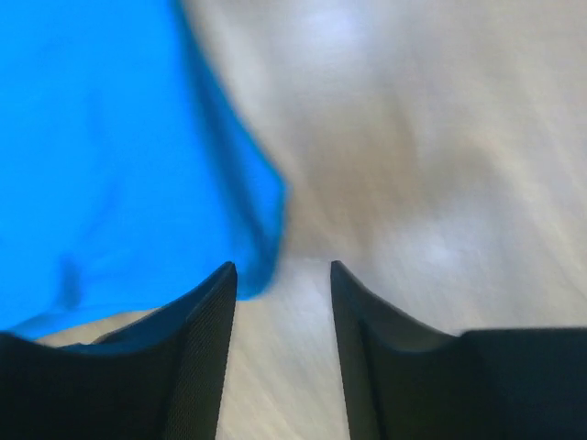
How far is it from the fingertips to the blue cloth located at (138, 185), in mm?
88

